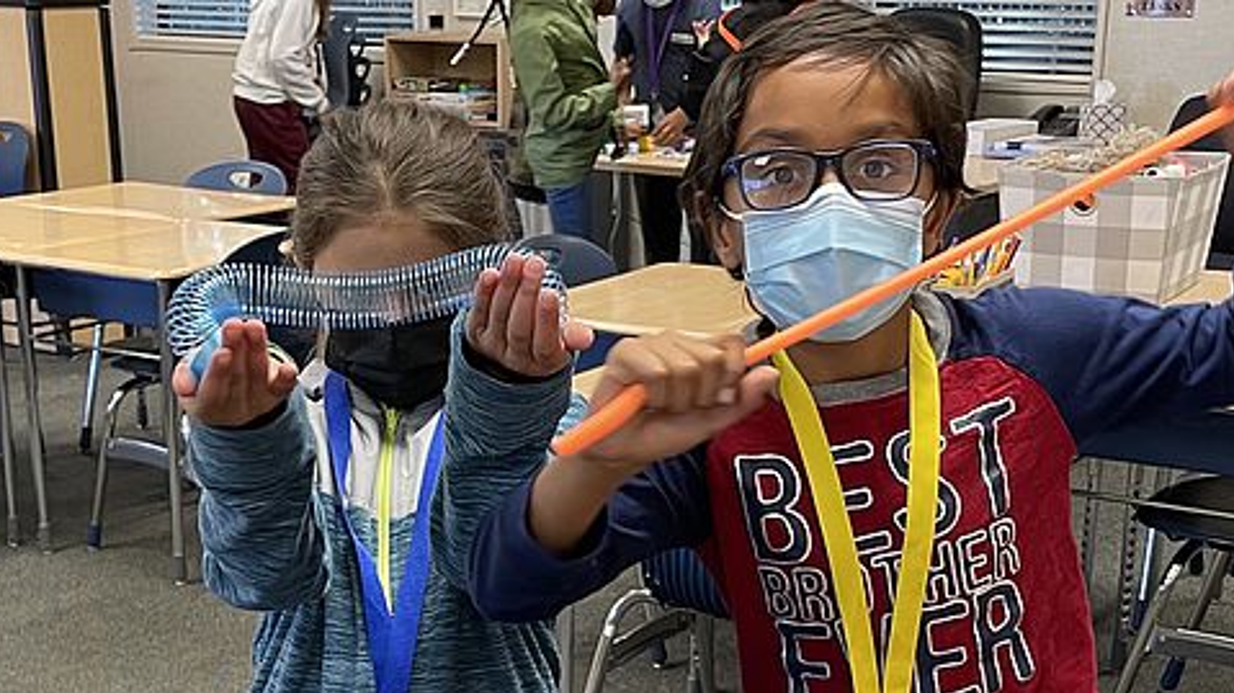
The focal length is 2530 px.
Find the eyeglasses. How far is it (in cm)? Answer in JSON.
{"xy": [812, 166], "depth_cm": 149.0}
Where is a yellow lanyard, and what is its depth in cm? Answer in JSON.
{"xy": [848, 575], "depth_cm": 147.2}
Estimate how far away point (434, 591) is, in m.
1.549
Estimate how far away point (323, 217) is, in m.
1.580
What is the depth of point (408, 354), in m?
1.558
